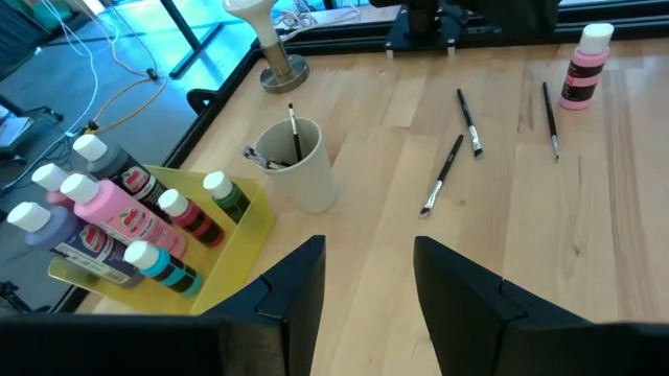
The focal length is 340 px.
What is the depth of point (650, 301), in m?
0.291
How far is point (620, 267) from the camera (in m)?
0.313
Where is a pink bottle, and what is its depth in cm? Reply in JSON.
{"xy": [106, 207], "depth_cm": 36.9}
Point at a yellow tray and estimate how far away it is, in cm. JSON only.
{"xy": [224, 262], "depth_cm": 37.0}
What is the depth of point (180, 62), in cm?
285.0
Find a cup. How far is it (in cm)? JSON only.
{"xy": [303, 181], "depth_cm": 38.2}
